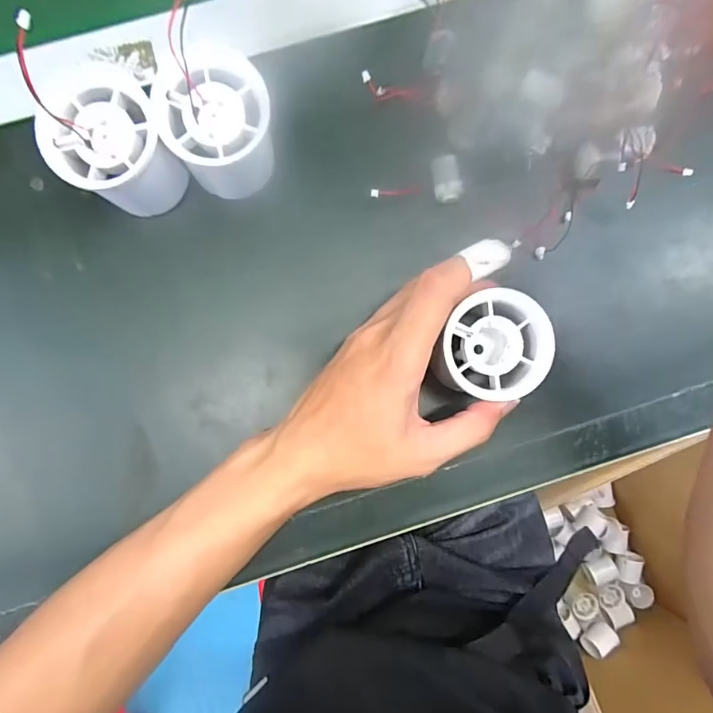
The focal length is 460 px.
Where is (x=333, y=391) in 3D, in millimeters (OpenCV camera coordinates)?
(-12, 18, 224)

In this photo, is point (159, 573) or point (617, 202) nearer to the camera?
point (159, 573)

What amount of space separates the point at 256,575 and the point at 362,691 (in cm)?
14.6

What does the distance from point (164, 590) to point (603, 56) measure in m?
0.36

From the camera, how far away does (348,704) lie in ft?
1.02

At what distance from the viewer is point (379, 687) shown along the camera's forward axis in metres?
0.32

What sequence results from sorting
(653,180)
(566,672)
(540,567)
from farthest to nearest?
1. (540,567)
2. (566,672)
3. (653,180)

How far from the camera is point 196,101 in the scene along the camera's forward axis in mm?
241

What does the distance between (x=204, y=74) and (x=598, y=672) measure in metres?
1.19

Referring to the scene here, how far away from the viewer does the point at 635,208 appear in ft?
0.92

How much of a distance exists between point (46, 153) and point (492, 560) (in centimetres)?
43.6

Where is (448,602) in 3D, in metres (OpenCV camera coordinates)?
(0.082, 0.221, 0.396)

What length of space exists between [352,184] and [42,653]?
523 millimetres

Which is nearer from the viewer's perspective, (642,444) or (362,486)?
(362,486)

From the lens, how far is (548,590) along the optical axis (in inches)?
16.37

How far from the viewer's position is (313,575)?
0.43 metres

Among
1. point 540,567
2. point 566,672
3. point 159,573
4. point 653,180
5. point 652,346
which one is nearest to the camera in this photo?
point 159,573

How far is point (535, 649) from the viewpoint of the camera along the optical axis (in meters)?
0.36

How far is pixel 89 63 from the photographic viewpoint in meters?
0.28

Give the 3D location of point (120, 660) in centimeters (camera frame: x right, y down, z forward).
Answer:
(-11.5, 14.8, 21.0)

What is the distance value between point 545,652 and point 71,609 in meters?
0.36

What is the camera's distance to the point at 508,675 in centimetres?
33.4
